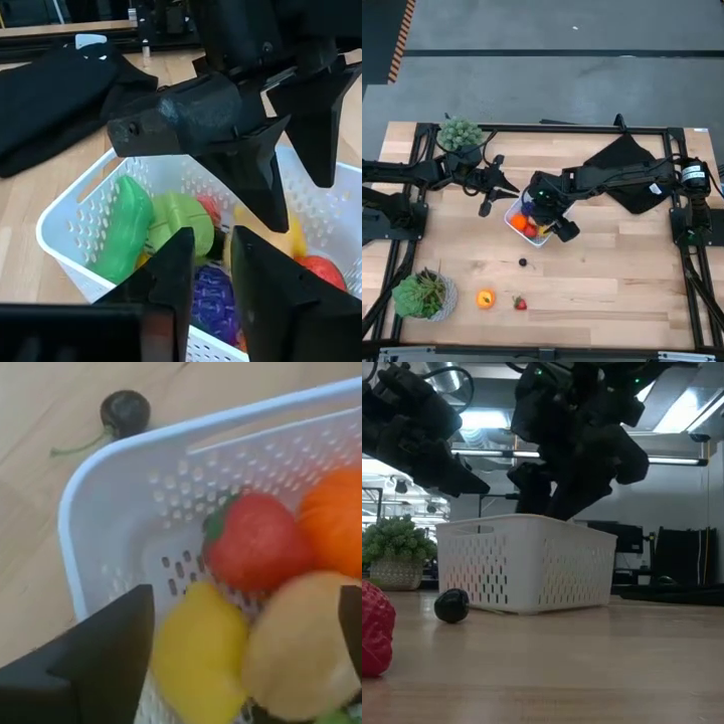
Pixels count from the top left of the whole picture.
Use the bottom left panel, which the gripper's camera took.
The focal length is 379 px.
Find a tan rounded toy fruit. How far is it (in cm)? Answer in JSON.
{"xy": [300, 650], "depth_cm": 13.4}
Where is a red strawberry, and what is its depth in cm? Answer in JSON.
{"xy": [257, 542], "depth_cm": 15.3}
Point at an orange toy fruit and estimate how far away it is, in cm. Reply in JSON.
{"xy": [359, 521], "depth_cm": 16.0}
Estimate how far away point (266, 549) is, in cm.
15.2
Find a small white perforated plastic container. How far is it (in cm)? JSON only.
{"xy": [242, 461], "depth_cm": 13.8}
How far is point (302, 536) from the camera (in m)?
0.159
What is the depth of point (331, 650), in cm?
13.1
